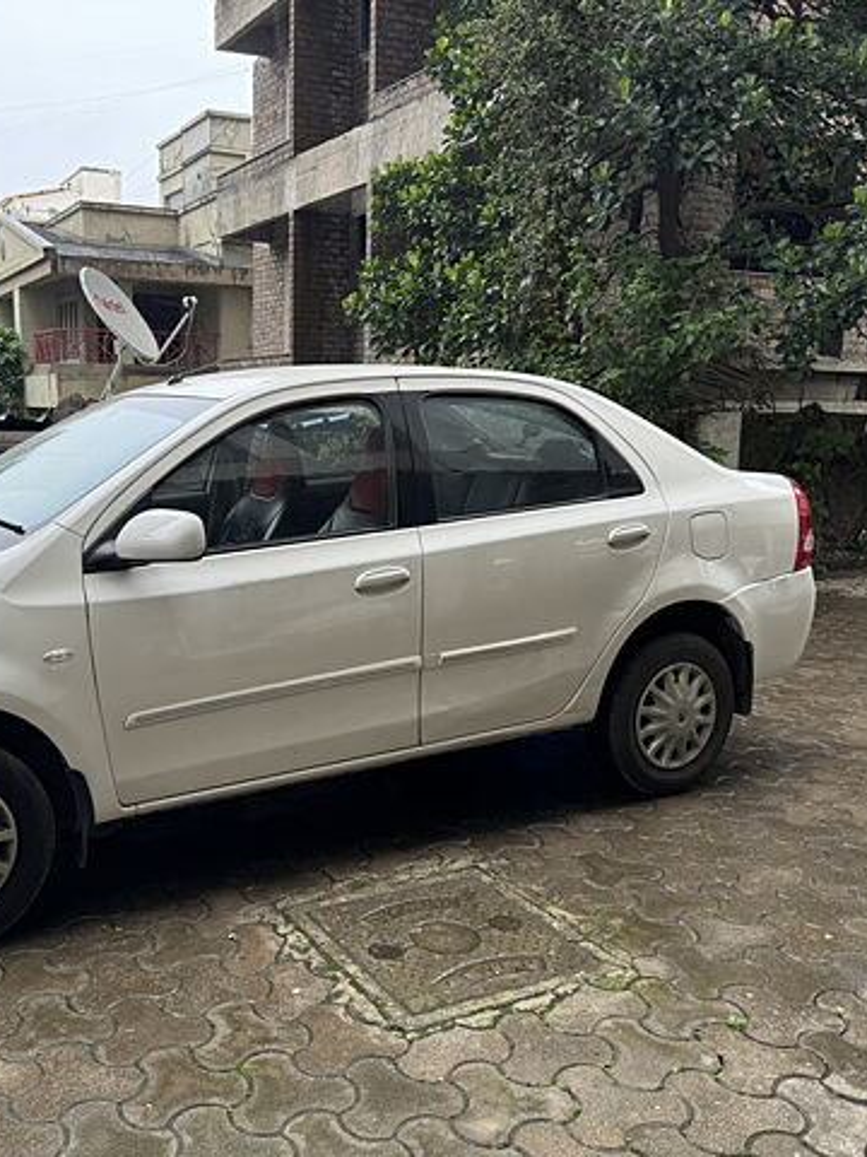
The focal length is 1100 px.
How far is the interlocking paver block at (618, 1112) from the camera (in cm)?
249.4
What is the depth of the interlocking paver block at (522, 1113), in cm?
249.6
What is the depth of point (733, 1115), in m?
2.466
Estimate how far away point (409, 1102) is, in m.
2.516
